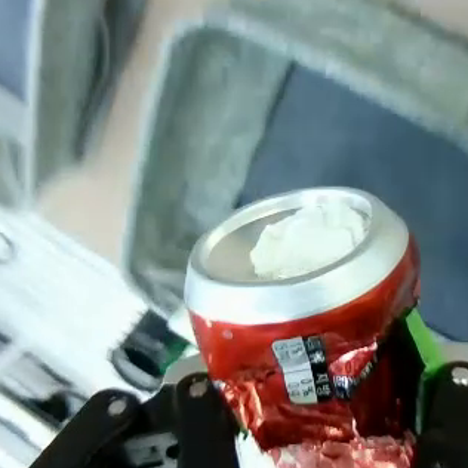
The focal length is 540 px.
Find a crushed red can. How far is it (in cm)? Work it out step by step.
Pixel: (291, 347)
Edge pixels: (191, 320), (394, 320)
Size in the image = 394 − 191 = 203 px
Physical size ≈ 4.7 cm
Distance from the camera = focal length × physical size ÷ size in the image = 540 × 4.7 ÷ 203 = 12.5 cm
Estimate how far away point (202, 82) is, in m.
0.29
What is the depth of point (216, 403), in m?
0.11
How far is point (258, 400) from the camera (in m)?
0.12
